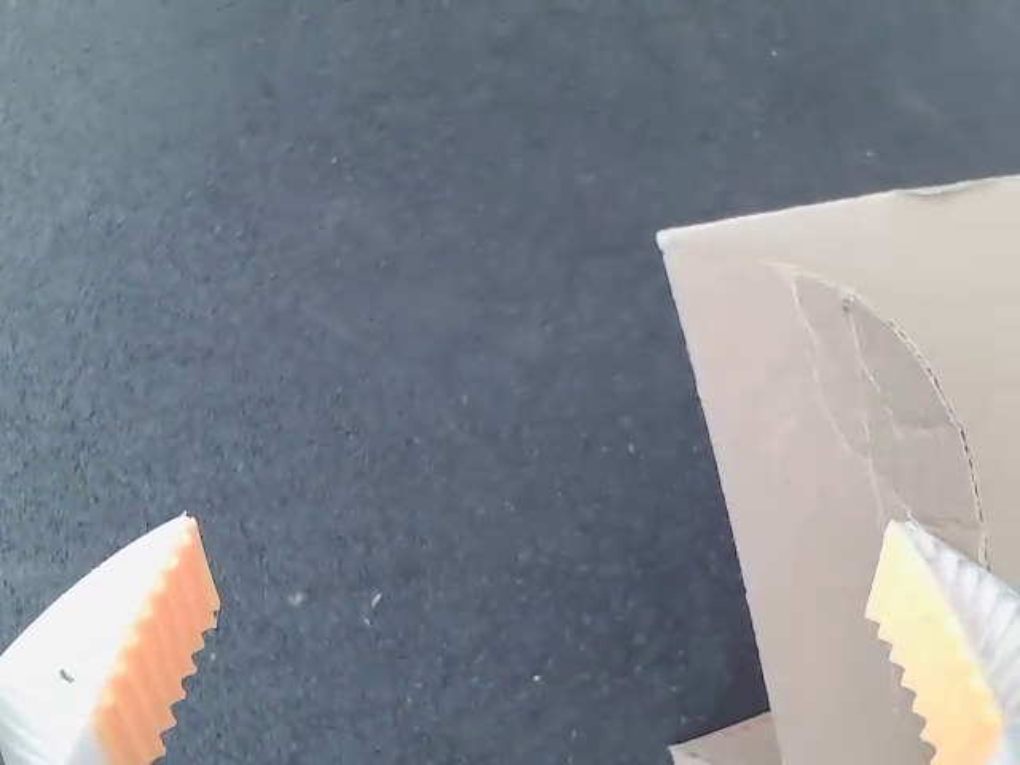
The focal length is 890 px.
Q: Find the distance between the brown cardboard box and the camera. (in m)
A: 0.194 meters.
